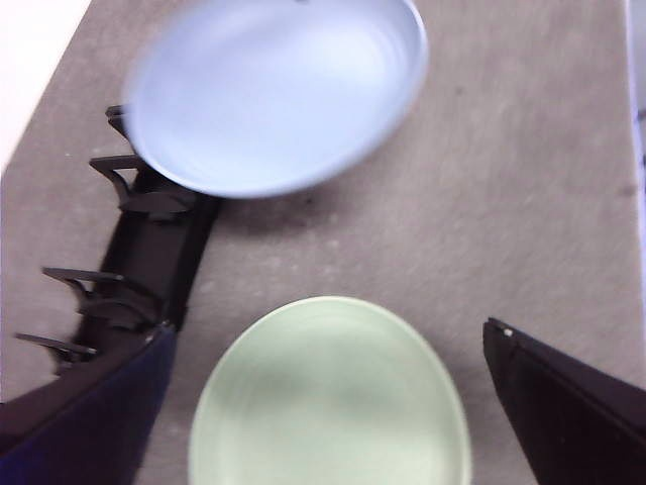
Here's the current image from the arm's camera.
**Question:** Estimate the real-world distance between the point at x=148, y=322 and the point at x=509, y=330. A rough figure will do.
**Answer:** Around 0.36 m

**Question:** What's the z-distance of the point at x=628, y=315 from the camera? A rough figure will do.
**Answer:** Around 0.28 m

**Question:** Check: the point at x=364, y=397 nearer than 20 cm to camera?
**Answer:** Nope

